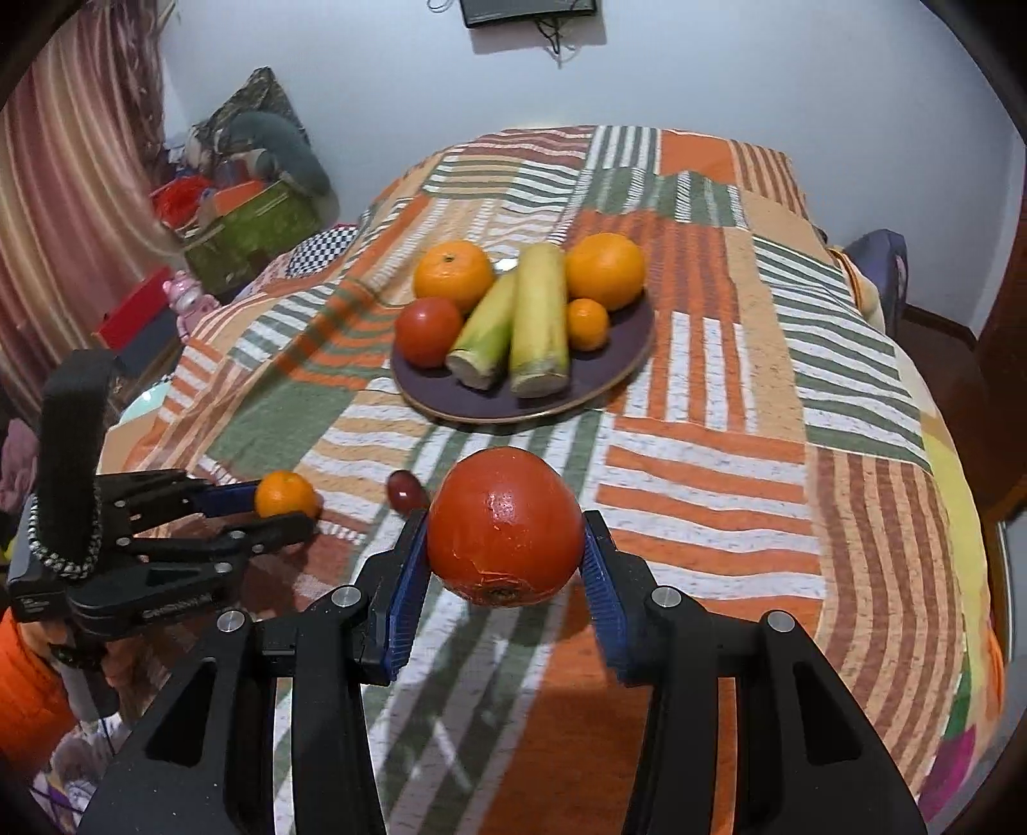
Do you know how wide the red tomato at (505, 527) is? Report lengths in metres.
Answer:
0.042 metres
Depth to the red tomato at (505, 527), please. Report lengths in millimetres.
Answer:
92 millimetres
